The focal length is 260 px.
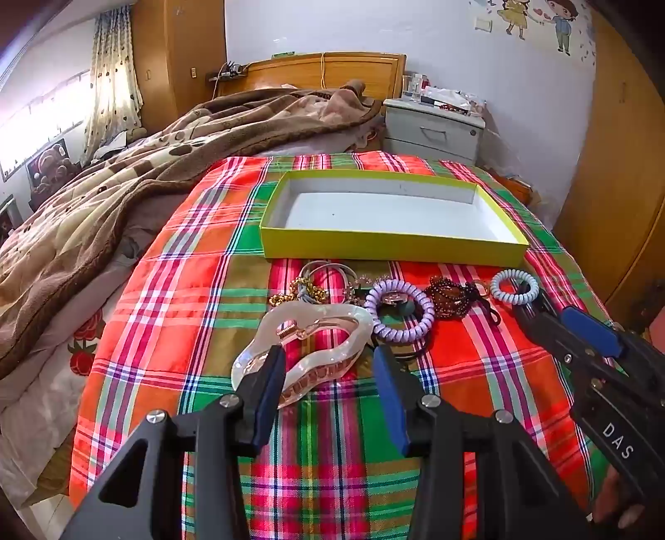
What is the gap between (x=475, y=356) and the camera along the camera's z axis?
0.535 ft

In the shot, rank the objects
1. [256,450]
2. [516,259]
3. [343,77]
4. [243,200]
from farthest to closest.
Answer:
[343,77] → [243,200] → [516,259] → [256,450]

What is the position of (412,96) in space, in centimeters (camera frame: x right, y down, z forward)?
(32.4, -74.0, 75.7)

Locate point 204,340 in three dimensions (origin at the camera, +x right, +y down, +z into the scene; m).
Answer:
(-0.094, 0.041, 0.175)

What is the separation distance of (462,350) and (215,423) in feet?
0.556

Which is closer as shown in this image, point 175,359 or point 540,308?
point 175,359

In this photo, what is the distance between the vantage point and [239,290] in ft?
0.695

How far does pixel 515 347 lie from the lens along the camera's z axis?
16.6 centimetres

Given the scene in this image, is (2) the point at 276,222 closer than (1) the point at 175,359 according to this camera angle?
No

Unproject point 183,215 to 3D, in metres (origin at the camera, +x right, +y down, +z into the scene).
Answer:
(-0.204, -0.098, 0.306)

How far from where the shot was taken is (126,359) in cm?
15.4

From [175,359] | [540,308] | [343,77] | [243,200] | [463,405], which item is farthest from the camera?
[343,77]

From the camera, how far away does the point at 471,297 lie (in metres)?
0.201

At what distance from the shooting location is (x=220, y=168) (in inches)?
16.43

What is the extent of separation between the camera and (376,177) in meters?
0.321

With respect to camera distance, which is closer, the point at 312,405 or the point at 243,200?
the point at 312,405

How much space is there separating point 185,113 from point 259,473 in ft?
7.019

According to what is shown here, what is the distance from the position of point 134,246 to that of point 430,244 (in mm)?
489

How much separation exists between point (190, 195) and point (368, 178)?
28.2 cm

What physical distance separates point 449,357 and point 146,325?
247mm

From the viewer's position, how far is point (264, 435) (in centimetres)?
6.9

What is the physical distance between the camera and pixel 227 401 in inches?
2.89

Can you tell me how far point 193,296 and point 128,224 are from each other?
0.319 metres
